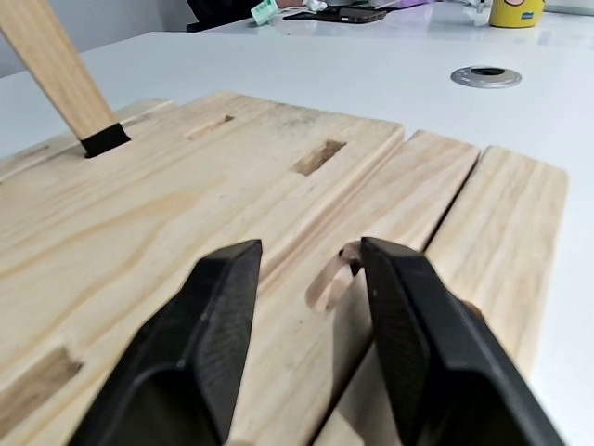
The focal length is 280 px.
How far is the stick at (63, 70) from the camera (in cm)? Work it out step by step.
Actual size ≈ 2.7 cm
Edges: (39, 86), (81, 60)
Apparent size = √((81 - 39)² + (86 - 60)²) = 49 px
Distance from the camera = focal length · actual size / apparent size = 280 · 2.7 / 49 = 15.4 cm
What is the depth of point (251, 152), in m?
0.162
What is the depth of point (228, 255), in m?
0.081
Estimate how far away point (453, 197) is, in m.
0.129
